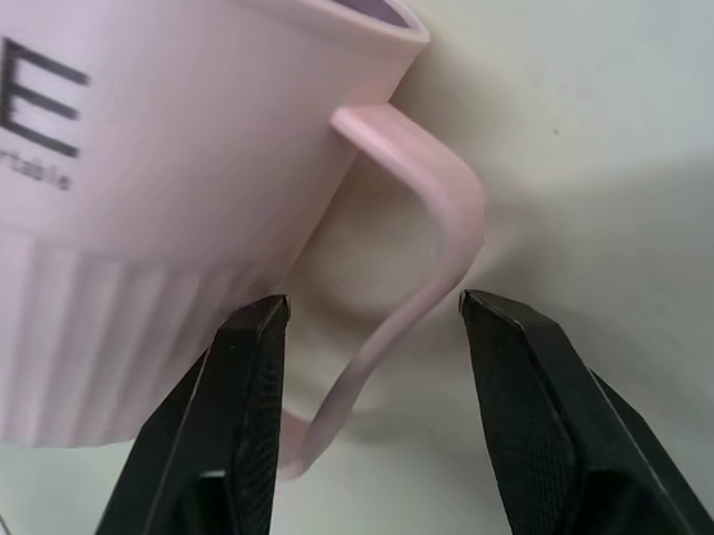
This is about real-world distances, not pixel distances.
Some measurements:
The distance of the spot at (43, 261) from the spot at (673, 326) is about ten centimetres.
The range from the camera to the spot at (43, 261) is seven centimetres.
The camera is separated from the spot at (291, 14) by six centimetres.
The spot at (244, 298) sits nine centimetres from the camera.
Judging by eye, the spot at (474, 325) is nine centimetres from the camera.
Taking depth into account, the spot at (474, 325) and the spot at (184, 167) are five centimetres apart.
